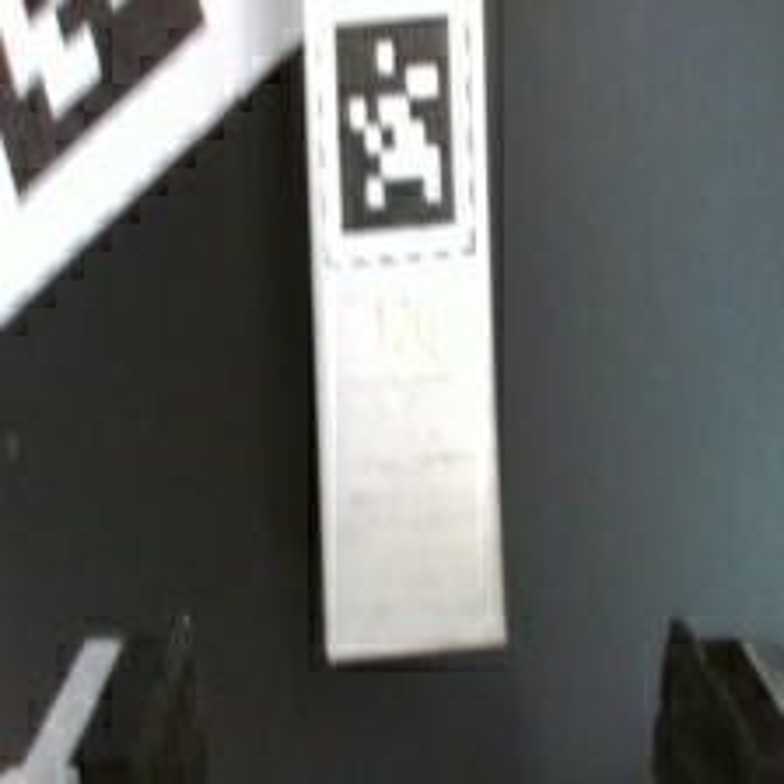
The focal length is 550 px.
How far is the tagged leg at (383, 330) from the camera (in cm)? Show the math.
True span: about 3.0 cm
Endpoints: (316, 332), (491, 327)
Apparent span = sqrt((491 - 316)^2 + (332 - 327)^2) = 175 px
Depth = focal length * true span / apparent span = 550 * 3.0 / 175 = 9.4 cm
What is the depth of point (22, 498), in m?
0.125
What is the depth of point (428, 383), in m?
0.094
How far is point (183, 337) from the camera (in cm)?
12.5
